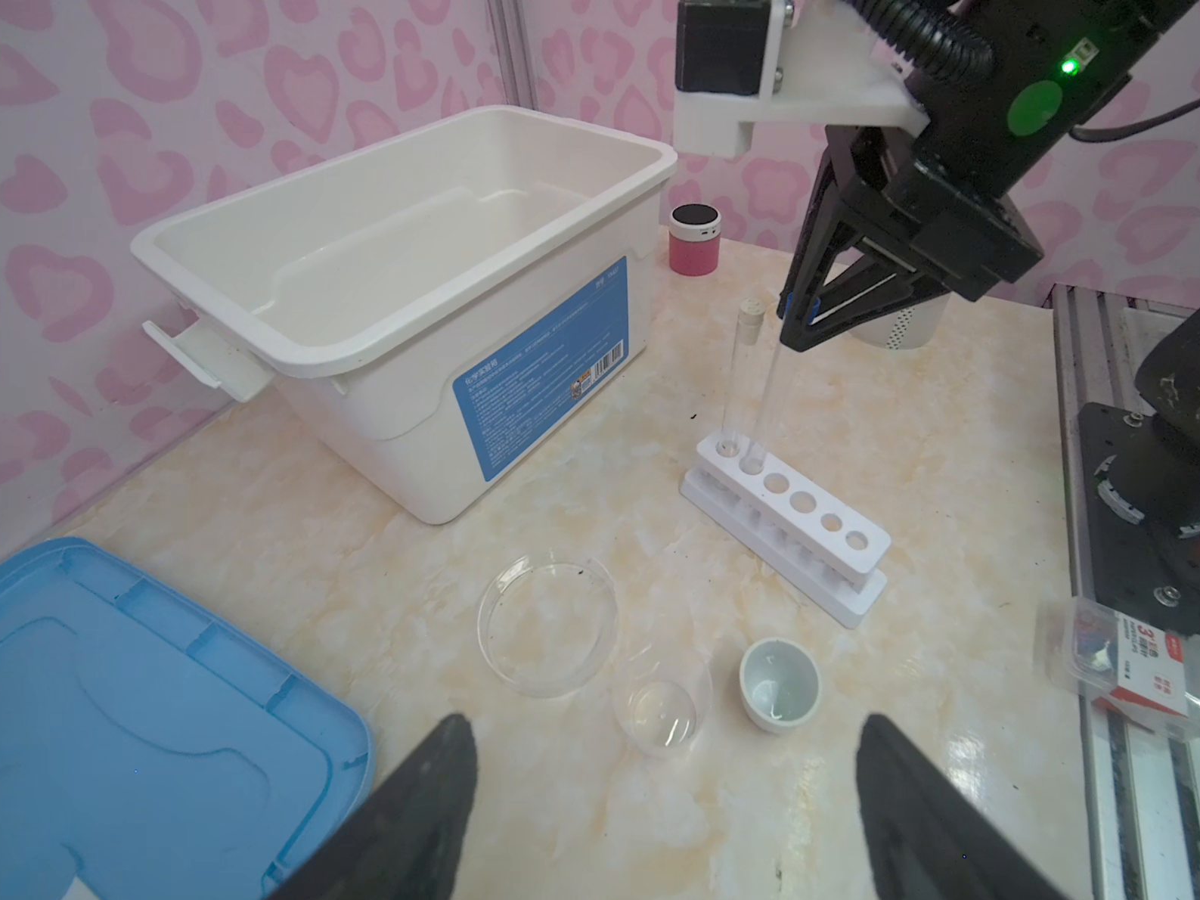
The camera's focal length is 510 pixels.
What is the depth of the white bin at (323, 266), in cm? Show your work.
True size ≈ 28.6 cm
Edges: (376, 145), (496, 479)
Size in pixels = √((496 - 376)² + (479 - 145)²) = 355 px
Depth = focal length × true size / size in pixels = 510 × 28.6 / 355 = 41.1 cm
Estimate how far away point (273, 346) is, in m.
0.249
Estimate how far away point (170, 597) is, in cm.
34.5
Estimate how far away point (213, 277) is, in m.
0.364
